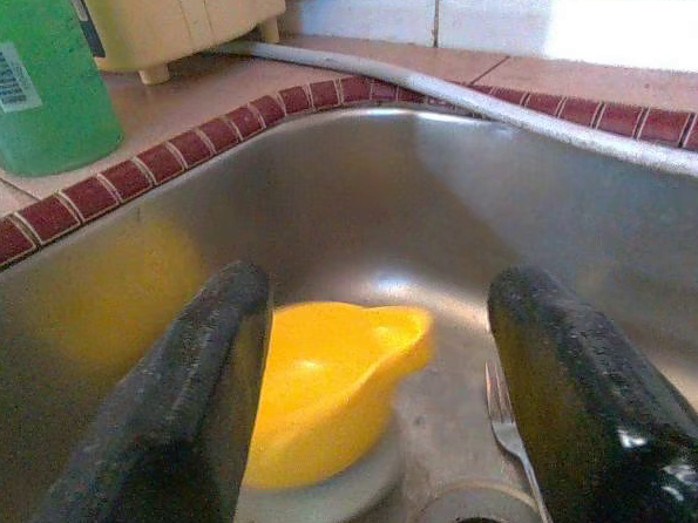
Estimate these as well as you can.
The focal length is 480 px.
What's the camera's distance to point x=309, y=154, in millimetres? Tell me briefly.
In camera coordinates, point x=309, y=154 has a depth of 278 millimeters.
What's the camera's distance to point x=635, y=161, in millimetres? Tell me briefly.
In camera coordinates, point x=635, y=161 has a depth of 207 millimeters.
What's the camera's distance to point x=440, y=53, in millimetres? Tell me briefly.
In camera coordinates, point x=440, y=53 has a depth of 319 millimeters.
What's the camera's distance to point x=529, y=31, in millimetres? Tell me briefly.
In camera coordinates, point x=529, y=31 has a depth of 293 millimeters.
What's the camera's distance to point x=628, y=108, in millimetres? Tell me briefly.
In camera coordinates, point x=628, y=108 has a depth of 227 millimeters.
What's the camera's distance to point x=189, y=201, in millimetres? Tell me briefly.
In camera coordinates, point x=189, y=201 has a depth of 239 millimeters.
